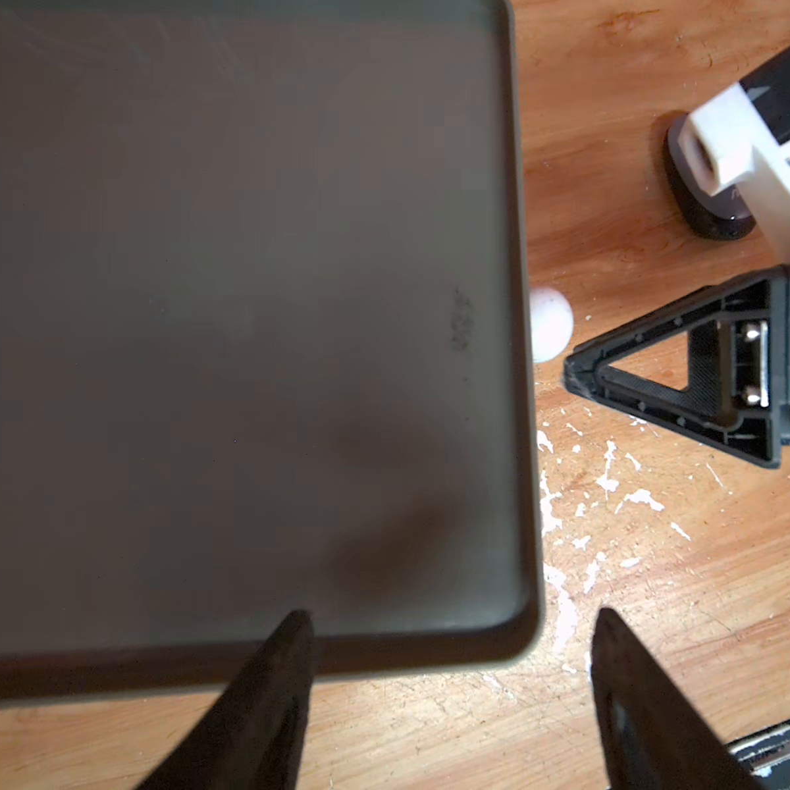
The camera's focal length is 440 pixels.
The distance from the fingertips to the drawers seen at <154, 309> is 11.4 cm.
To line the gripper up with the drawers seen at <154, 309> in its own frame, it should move 8.4 cm to the left and 4.9 cm up.
